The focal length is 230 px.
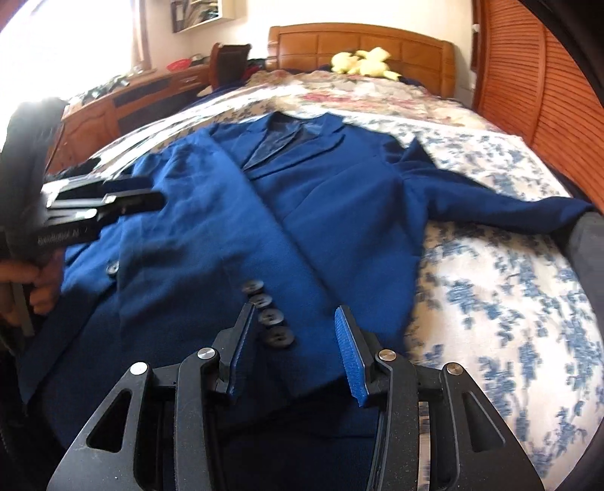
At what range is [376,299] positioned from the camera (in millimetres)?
137

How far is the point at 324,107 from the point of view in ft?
2.089

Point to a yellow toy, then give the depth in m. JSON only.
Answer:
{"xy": [362, 62], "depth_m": 1.116}

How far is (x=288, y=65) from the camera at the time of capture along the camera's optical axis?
1388 millimetres

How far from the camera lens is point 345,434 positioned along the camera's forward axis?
83 mm

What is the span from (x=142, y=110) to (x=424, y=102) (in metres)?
1.615

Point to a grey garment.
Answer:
(589,242)

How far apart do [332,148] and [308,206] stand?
0.583ft

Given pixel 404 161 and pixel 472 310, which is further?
pixel 404 161

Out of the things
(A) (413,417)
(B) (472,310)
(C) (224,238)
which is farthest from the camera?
(C) (224,238)

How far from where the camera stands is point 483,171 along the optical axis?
30.4cm

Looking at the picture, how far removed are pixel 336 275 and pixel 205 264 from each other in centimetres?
9.6

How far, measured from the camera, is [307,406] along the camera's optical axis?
9.4 centimetres

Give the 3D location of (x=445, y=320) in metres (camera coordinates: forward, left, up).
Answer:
(0.134, -0.106, -0.049)

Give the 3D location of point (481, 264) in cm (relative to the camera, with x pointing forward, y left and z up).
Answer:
(17.3, -18.2, -1.3)

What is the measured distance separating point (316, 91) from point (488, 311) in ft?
3.808

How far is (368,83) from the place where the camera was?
1.064 m

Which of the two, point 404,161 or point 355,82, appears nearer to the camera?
point 404,161

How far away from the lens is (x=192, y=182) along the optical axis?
0.885ft
